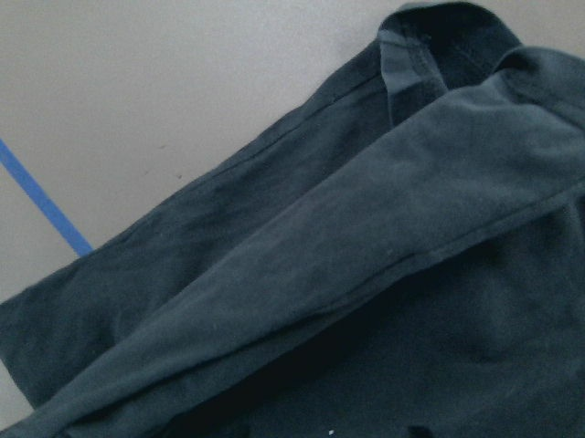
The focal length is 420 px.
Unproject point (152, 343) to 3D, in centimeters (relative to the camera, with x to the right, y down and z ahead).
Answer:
(-6.2, 5.5, 18.5)

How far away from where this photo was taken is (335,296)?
0.16 meters

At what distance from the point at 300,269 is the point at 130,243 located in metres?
0.12

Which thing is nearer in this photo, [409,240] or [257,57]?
[409,240]

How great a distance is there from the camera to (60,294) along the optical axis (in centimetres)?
24.0

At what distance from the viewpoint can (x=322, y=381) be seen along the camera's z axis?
198mm

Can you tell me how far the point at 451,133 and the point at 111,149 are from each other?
192mm

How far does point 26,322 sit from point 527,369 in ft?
0.85

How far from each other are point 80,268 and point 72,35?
0.14m

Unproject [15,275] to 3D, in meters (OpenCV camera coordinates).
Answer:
(-0.171, 0.036, 0.260)

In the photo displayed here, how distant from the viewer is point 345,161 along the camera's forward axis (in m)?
0.22

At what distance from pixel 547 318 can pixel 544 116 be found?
88 millimetres

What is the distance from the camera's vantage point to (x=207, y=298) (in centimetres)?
18.5

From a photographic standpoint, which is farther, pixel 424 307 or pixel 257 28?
pixel 257 28

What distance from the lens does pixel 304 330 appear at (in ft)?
0.56

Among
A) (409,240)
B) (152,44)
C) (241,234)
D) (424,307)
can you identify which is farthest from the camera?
(152,44)

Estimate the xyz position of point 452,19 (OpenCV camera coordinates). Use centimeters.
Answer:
(7.8, -9.7, 20.7)

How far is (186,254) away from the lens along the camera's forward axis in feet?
0.76

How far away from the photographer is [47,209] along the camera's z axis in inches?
10.18

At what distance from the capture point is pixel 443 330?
191 millimetres

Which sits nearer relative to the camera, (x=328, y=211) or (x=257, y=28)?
(x=328, y=211)

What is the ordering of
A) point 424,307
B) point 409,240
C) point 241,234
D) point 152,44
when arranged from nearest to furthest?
point 409,240
point 424,307
point 241,234
point 152,44

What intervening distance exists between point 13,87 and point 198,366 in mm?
220
